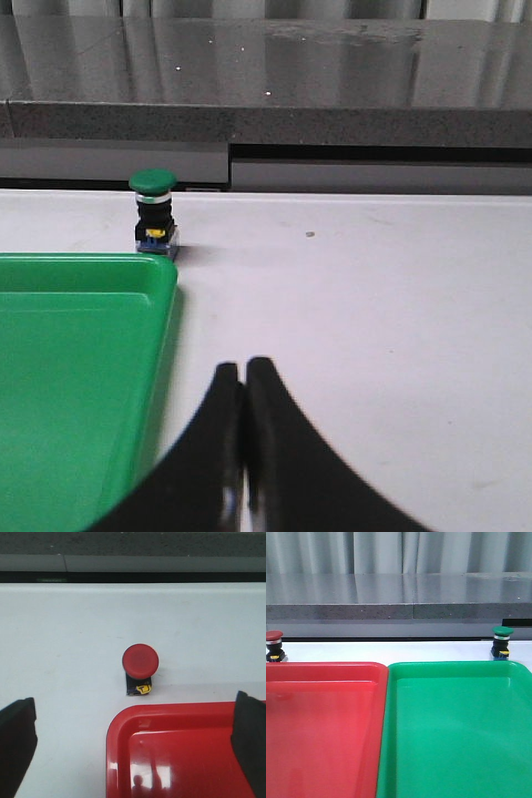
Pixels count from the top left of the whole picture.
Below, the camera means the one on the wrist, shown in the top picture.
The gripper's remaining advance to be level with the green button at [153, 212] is 13 inches.
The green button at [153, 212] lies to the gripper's left.
